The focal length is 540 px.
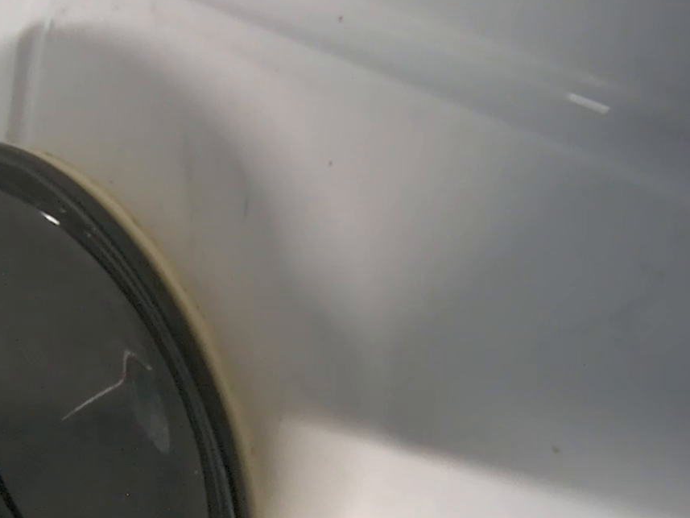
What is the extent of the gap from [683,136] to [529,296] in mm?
27

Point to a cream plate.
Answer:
(215, 345)

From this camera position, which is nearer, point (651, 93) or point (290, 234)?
point (651, 93)

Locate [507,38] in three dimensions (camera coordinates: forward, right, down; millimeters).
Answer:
(91, 22, -29)

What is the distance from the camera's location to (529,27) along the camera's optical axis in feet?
0.29

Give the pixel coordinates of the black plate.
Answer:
[66,409]

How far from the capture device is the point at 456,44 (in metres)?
0.09

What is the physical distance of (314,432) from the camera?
0.11m

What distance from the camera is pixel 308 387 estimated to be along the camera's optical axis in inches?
4.39

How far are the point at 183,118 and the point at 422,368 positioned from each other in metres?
0.07

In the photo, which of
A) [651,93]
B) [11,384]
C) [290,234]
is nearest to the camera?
[651,93]

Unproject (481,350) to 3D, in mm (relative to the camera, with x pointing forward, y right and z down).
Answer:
(99, 22, 15)

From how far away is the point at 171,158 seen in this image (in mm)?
113

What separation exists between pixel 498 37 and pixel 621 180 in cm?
2.6

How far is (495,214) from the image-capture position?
9.5 centimetres

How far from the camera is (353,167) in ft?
0.33

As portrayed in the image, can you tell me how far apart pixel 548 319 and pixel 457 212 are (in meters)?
0.02

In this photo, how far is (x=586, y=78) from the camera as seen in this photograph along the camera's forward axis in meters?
0.09

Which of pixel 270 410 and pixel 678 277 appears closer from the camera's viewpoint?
pixel 678 277
